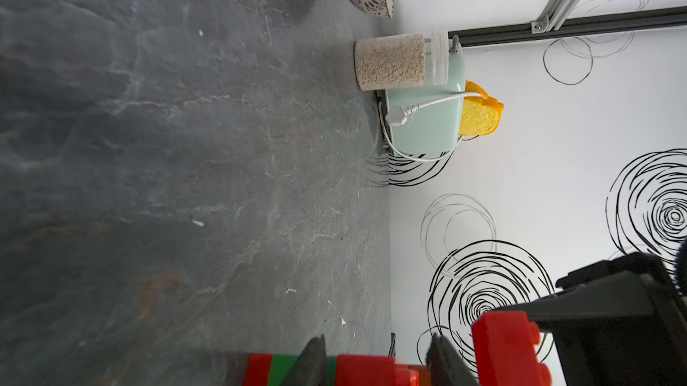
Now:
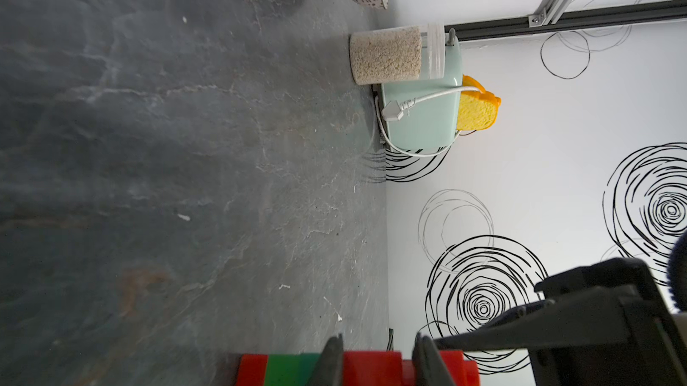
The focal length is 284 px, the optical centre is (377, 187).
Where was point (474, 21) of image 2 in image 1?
[477, 27]
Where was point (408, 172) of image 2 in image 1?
[411, 176]
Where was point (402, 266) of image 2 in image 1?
[405, 270]
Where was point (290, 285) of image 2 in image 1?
[296, 289]
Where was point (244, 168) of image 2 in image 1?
[254, 174]
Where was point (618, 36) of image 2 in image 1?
[620, 42]
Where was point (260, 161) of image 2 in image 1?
[269, 167]
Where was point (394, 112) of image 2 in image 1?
[397, 117]
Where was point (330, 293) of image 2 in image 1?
[334, 297]
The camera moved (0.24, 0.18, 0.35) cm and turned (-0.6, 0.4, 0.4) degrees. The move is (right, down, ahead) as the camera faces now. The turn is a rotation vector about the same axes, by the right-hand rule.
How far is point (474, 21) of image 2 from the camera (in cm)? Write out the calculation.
Match in image 1: (477, 27)
Lens distortion: small, but non-square pixels can throw off triangulation
Estimated depth ≈ 72.8 cm
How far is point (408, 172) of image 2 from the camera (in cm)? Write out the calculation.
Match in image 1: (411, 176)
Lens distortion: small
With the camera's turn undone = (411, 176) rotated by (0.6, -0.4, -0.4) degrees = (409, 173)
Shift in x = 409 − 408 = 1 px, too small to triangulate
Estimated depth ≈ 75.5 cm
